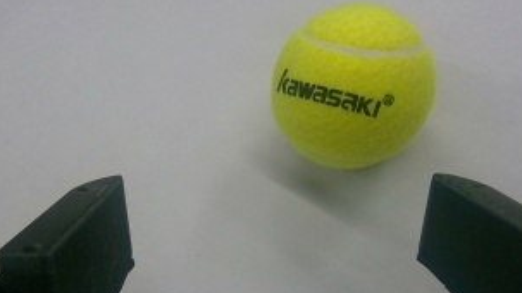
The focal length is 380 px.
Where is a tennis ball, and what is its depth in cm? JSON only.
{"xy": [354, 81], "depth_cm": 12.9}
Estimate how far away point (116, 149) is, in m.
0.218
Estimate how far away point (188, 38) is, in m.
0.243
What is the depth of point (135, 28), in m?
0.259
